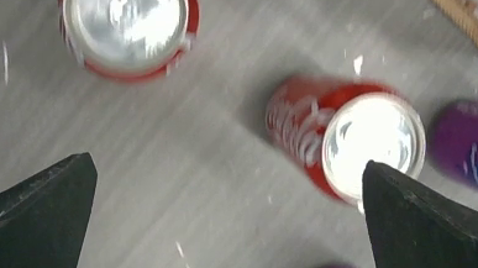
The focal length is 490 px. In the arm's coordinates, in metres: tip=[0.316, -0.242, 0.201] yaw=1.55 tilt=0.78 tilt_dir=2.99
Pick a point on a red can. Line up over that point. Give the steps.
Red can: at (337, 125)
Where the gripper would land: (195, 106)
Gap right in the image ~ 0.063 m
Gap up in the image ~ 0.001 m
Image right, in the arm's axes = (cos(yaw), sin(yaw)) = (cos(1.55), sin(1.55)) = (0.021, 1.000)
Image up, in the arm's axes = (-sin(yaw), cos(yaw)) = (-1.000, 0.021)
Move = gap right * image right + gap up * image up = 0.063 * (0.021, 1.000) + 0.001 * (-1.000, 0.021) = (0.000, 0.063) m
Target = tip + move = (0.316, -0.242) + (0.000, 0.063) = (0.316, -0.179) m
Length of the move = sqrt(0.000**2 + 0.063**2) = 0.063 m
Already lined up (within 0.02 m)? 0.063 >= 0.02, so no
